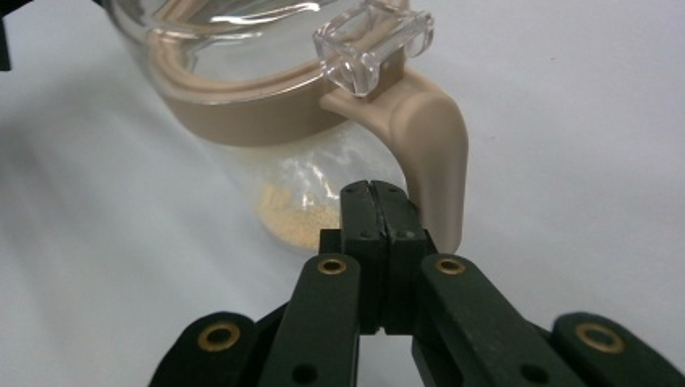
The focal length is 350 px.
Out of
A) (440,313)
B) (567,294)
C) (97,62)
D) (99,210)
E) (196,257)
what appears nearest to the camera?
(440,313)

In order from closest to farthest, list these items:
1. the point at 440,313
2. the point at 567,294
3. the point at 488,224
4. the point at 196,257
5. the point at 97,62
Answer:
the point at 440,313
the point at 567,294
the point at 488,224
the point at 196,257
the point at 97,62

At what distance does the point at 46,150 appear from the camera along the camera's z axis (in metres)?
0.247

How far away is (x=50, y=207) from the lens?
21.5 cm

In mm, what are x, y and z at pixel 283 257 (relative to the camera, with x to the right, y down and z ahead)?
(-27, 30, 162)

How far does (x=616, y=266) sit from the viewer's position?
129 millimetres

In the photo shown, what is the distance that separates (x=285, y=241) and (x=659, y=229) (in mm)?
152

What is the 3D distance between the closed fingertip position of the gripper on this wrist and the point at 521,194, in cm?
8.1

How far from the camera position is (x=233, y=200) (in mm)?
186

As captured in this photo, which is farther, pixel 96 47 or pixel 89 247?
pixel 96 47

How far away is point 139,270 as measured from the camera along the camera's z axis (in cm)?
17.5

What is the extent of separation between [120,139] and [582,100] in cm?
27.6

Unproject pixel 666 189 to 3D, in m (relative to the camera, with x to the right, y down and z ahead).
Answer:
(0.131, -0.001, 0.141)

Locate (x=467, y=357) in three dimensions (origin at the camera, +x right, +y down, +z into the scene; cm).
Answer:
(1.8, 2.4, 5.1)

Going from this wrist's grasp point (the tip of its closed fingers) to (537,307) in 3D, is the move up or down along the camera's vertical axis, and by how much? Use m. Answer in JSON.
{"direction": "down", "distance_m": 0.035}

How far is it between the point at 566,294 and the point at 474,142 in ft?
0.259

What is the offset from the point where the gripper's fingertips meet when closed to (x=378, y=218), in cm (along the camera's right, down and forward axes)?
(0.0, 0.0, -2.8)

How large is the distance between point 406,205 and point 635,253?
0.343 feet

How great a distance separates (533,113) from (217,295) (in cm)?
17.6

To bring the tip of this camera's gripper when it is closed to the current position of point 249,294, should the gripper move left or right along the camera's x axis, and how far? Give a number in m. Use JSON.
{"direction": "left", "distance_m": 0.050}

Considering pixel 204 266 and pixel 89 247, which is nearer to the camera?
pixel 204 266

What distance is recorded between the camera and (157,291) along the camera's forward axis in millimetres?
166

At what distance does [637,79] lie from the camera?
17.3 cm

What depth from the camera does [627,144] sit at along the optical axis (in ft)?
0.509

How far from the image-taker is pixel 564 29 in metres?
0.203

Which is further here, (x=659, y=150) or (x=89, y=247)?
(x=89, y=247)

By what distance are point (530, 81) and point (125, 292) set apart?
0.234m
